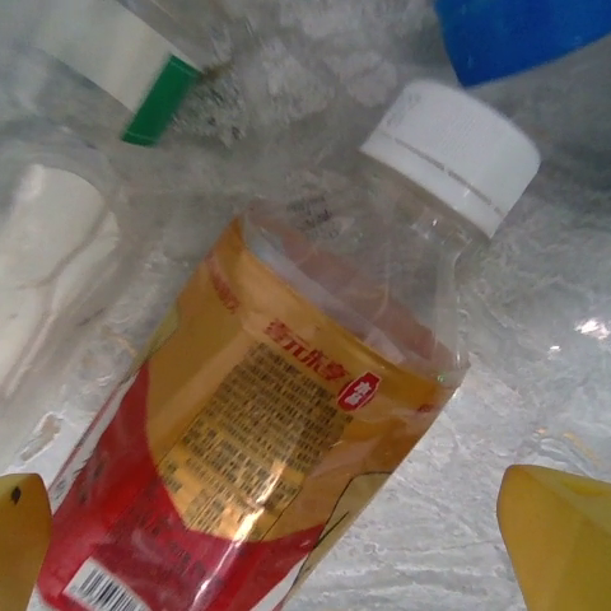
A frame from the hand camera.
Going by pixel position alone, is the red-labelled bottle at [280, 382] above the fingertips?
yes
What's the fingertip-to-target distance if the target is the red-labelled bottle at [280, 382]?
1.0 inches
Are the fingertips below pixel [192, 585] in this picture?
no
